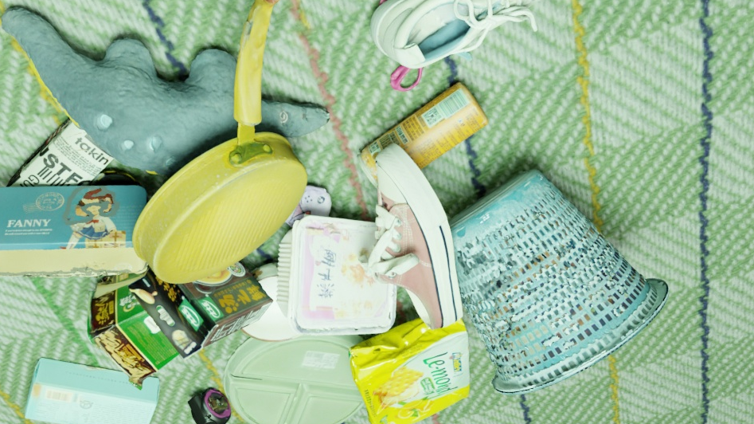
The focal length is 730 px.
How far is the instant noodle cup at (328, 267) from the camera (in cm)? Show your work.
Edge pixels: (277, 288), (397, 288)
Real size ≈ 14.5 cm
Apparent size = 397 - 277 = 120 px
Depth = focal length · real size / apparent size = 730 · 14.5 / 120 = 88.2 cm
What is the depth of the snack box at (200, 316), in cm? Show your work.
Edge pixels: (158, 329), (242, 265)
Real size ≈ 12.2 cm
Apparent size = √((242 - 158)² + (329 - 265)²) = 106 px
Depth = focal length · real size / apparent size = 730 · 12.2 / 106 = 84.0 cm
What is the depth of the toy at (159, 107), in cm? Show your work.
Edge pixels: (23, 49), (329, 116)
Real size ≈ 32.8 cm
Apparent size = √((329 - 23)² + (116 - 49)²) = 313 px
Depth = focal length · real size / apparent size = 730 · 32.8 / 313 = 76.5 cm
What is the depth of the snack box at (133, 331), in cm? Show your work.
Edge pixels: (102, 277), (148, 375)
Real size ≈ 13.6 cm
Apparent size = √((148 - 102)² + (375 - 277)²) = 108 px
Depth = focal length · real size / apparent size = 730 · 13.6 / 108 = 91.9 cm
